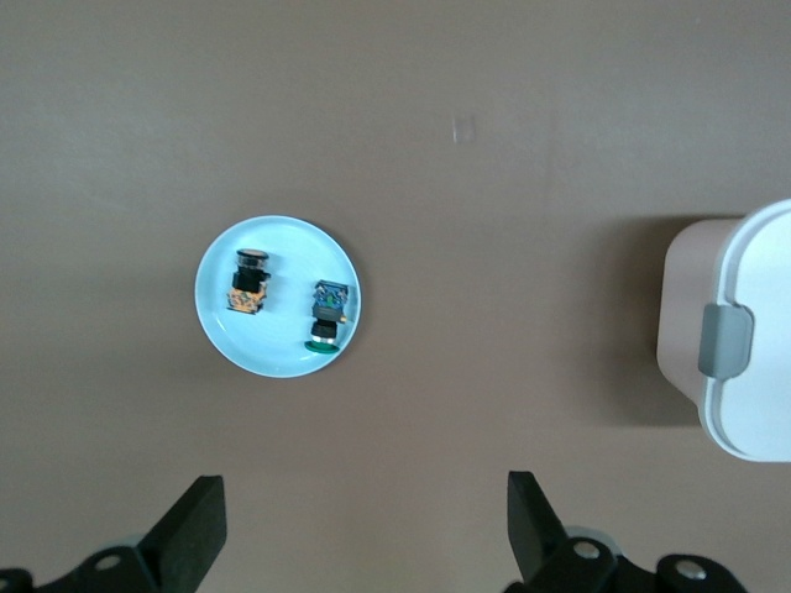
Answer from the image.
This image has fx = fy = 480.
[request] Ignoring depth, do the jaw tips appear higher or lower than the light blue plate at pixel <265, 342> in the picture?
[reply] lower
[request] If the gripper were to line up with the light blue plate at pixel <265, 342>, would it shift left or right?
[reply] left
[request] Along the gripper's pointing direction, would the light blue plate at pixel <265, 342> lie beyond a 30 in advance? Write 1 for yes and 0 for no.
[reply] 0
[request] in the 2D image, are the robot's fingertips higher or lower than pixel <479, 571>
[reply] higher
